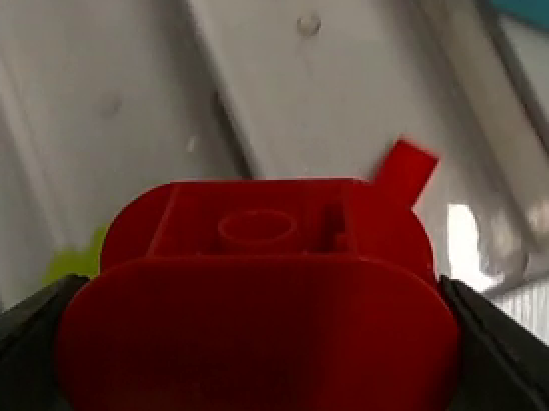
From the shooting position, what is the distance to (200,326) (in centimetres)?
11.7

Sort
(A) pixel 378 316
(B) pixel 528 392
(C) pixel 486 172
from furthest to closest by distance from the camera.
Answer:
(C) pixel 486 172, (A) pixel 378 316, (B) pixel 528 392

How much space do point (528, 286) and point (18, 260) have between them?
177mm

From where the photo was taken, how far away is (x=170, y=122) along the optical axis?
0.282 m

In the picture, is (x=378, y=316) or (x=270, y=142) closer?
(x=378, y=316)

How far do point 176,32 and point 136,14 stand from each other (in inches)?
0.66

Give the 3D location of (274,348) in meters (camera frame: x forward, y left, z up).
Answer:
(0.119, 0.000, -0.022)

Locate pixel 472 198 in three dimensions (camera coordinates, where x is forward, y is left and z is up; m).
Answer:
(0.268, -0.068, 0.002)

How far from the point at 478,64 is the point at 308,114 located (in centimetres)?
6.3

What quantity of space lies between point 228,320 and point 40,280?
0.582 feet

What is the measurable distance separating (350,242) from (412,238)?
24 mm

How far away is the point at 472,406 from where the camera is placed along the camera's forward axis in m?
0.123

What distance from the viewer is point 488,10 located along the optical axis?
27.7 centimetres

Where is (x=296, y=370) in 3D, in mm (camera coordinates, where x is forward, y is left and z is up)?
(120, -3, -25)

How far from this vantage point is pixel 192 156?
27.9 cm

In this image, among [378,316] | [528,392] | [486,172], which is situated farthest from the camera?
[486,172]

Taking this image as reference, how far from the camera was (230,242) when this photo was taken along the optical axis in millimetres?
124

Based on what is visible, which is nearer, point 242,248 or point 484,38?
point 242,248

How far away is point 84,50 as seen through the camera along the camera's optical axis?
290mm

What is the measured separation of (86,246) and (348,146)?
3.83 inches

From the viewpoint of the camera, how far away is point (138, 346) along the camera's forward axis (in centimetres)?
11.9

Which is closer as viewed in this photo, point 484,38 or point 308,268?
point 308,268

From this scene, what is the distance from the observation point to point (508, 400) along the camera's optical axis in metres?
0.102
